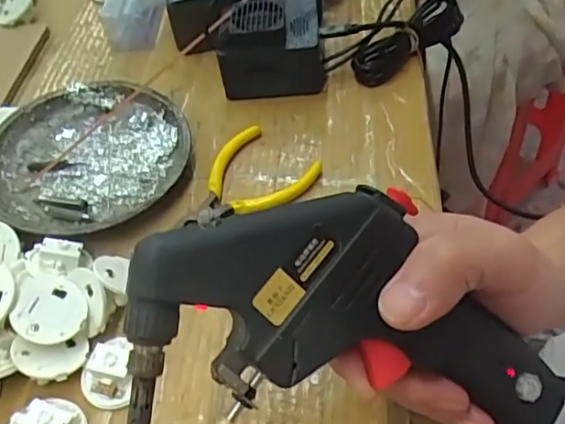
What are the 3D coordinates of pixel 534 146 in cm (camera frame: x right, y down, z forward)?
(58.2, -15.1, 128.5)

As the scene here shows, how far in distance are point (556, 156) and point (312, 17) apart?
3.407 ft

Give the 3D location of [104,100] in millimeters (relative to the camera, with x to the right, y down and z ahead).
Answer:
(-138, -87, 425)

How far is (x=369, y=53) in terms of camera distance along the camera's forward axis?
1.403 feet

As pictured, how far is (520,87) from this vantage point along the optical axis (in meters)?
0.81

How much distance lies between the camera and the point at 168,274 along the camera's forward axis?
0.636 feet

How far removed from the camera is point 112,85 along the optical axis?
1.389 feet

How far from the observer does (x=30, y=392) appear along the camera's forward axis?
291 millimetres

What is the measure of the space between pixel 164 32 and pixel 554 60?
0.58 meters

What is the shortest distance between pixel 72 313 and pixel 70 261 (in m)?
0.04

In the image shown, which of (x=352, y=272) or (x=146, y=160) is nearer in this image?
(x=352, y=272)

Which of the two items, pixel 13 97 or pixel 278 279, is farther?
pixel 13 97

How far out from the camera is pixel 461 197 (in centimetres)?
94.8

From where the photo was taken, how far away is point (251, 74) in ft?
1.34

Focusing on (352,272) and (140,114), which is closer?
(352,272)

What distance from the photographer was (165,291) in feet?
0.63

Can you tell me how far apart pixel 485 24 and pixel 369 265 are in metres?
0.63

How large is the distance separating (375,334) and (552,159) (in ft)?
3.94

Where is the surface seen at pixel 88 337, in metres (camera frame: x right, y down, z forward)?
(-0.109, 0.070, 0.310)

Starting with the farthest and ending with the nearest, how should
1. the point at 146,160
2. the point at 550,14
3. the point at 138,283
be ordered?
1. the point at 550,14
2. the point at 146,160
3. the point at 138,283

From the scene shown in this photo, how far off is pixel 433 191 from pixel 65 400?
0.837 ft

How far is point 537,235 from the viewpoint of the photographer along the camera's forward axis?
0.29 meters

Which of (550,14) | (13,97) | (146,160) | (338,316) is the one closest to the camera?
(338,316)
